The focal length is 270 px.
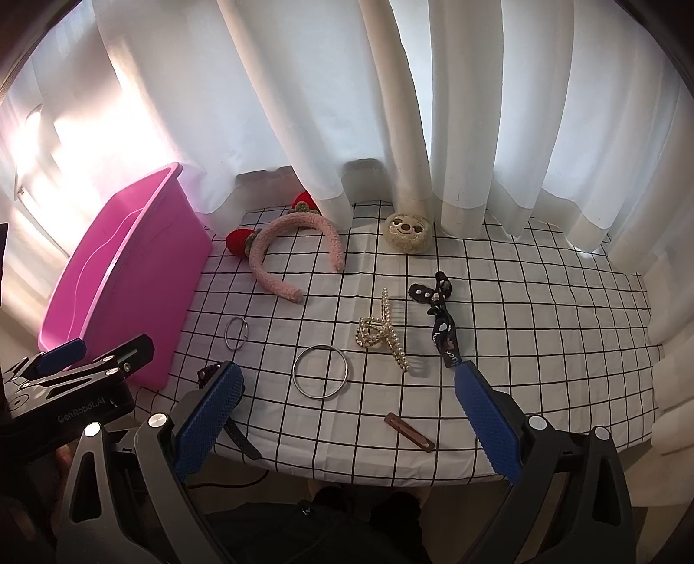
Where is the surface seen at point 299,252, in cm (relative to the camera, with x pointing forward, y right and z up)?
(42.7, -8.2, 7.1)

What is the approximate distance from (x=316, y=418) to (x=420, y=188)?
32.8 centimetres

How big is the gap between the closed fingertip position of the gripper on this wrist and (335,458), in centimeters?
20.4

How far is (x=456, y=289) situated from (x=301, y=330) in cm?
22.3

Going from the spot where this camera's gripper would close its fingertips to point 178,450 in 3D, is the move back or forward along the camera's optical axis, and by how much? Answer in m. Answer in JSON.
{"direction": "back", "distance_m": 0.068}

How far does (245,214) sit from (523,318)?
0.54 metres

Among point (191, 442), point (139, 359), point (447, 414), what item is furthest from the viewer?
point (447, 414)

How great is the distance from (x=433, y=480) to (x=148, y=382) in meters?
0.41

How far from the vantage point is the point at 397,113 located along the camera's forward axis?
246 mm

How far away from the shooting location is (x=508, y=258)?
1.205 feet

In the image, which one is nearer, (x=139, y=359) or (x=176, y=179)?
(x=139, y=359)

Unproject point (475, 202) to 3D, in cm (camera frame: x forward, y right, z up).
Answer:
(32.9, 17.7, 13.2)

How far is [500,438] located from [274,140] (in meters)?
0.47

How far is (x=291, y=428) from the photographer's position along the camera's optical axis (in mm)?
290

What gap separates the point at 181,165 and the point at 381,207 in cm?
35.2

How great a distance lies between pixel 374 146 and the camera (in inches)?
14.58

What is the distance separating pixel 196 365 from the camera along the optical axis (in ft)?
1.14

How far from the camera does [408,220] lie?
0.38 m

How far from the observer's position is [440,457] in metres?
0.25

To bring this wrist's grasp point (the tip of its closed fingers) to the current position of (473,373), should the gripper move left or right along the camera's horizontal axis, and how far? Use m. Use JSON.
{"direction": "right", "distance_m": 0.048}

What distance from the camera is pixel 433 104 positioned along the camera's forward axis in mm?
239

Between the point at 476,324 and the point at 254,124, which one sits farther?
the point at 254,124

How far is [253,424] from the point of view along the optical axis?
29.6 cm

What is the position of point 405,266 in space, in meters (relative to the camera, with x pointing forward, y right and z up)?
(0.386, 0.083, 0.043)

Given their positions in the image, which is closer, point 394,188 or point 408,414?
point 408,414

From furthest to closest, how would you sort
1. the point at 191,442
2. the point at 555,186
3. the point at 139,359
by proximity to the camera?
the point at 555,186
the point at 139,359
the point at 191,442

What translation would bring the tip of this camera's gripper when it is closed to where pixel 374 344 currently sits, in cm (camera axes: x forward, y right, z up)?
(19.3, 2.9, -2.3)
